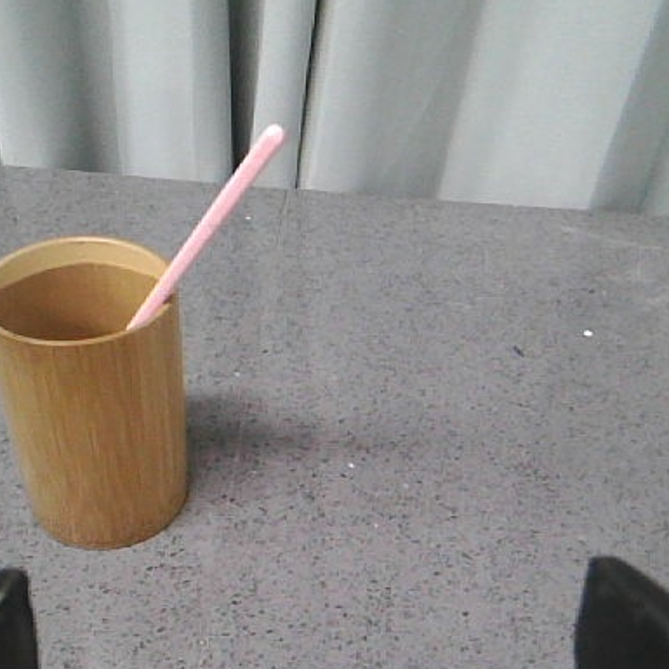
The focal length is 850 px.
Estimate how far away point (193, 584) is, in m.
0.40
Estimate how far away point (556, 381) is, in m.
0.53
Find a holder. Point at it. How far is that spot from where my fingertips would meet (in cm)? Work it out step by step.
Where the fingertips would meet: pixel (327, 628), depth ≈ 11.7 cm
Holder: pixel (89, 416), depth ≈ 35.3 cm
Ahead = object depth - fingertip depth = 35.3 - 11.7 = 23.6 cm
Right of the fingertips ≈ -9.2 cm
Down from the fingertips ≈ -2.3 cm
Distance = √(ahead² + right² + down²) = √(23.6² + (-9.2)² + (-2.3)²) = 25.4 cm
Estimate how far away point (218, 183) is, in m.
0.70
